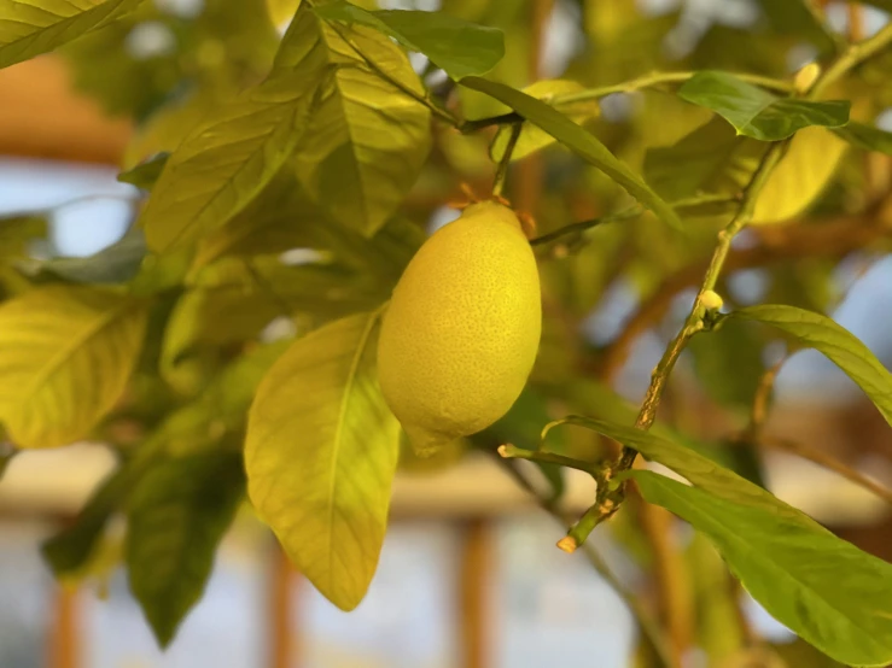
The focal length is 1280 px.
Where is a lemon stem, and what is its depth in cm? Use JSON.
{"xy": [506, 160], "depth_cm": 43.9}
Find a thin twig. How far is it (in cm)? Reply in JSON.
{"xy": [675, 352], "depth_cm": 41.2}
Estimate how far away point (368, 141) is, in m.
0.495
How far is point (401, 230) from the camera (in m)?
0.549
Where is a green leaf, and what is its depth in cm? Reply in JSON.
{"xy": [325, 457], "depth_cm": 48.0}
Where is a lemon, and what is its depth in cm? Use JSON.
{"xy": [462, 327], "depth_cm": 41.0}
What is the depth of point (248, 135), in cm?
45.6
